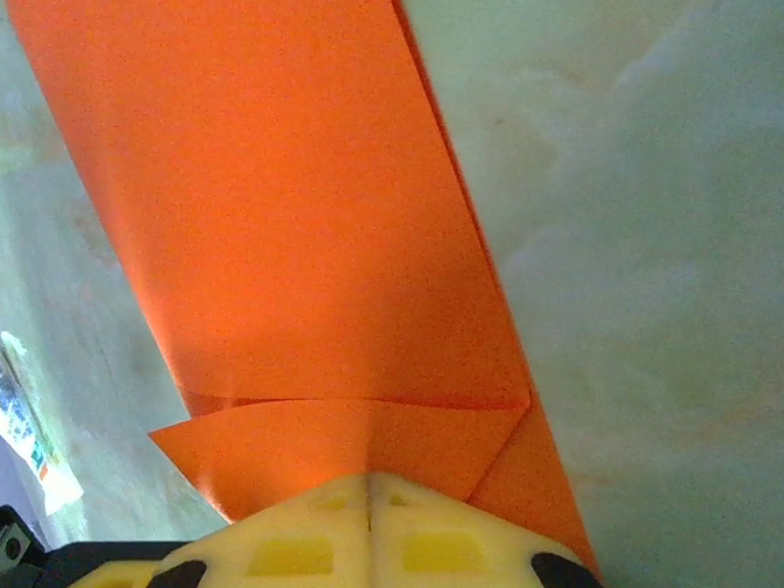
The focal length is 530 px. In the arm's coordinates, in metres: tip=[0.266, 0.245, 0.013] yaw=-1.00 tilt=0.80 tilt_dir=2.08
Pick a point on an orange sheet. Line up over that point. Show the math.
Orange sheet: pixel (244, 113)
Where the gripper would land: (372, 497)
Offset right in the image ≈ -0.024 m
Offset up in the image ≈ 0.064 m
Image right, in the arm's axes = (cos(yaw), sin(yaw)) = (cos(-1.00), sin(-1.00)) = (0.540, -0.841)
Image up, in the arm's axes = (-sin(yaw), cos(yaw)) = (0.841, 0.540)
Move = offset right × image right + offset up × image up = -0.024 × (0.540, -0.841) + 0.064 × (0.841, 0.540) = (0.041, 0.055) m
Goal = tip + move = (0.266, 0.245) + (0.041, 0.055) = (0.307, 0.300) m
Distance to move = √(0.041² + 0.055²) = 0.069 m
Lined up before the move (within 0.02 m)? 0.069 ≥ 0.02, so no
